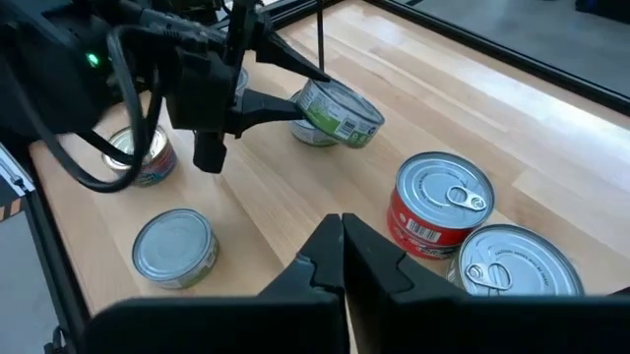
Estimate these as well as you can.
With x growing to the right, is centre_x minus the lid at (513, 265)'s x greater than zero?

no

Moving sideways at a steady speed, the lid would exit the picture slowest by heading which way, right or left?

left

